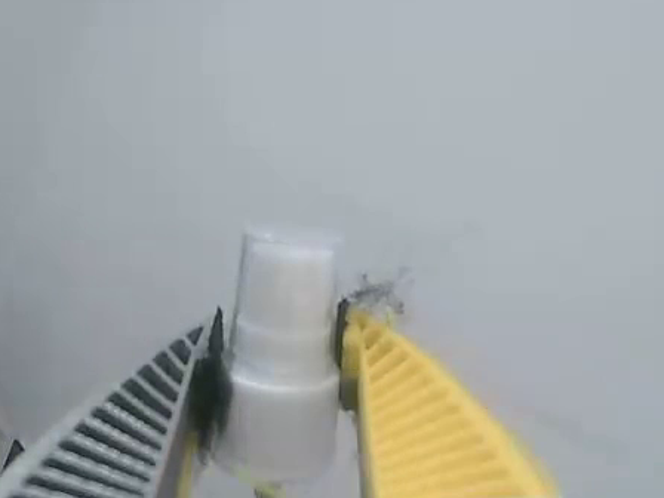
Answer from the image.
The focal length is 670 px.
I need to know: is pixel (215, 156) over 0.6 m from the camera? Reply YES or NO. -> YES.
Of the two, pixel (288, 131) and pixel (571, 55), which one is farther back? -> Pixel (288, 131).
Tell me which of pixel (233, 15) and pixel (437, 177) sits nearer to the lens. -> Pixel (437, 177).
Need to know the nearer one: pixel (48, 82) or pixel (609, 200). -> Pixel (609, 200).
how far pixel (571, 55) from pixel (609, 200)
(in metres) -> 0.169 m.
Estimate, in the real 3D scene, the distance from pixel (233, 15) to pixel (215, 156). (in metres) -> 0.252 m.
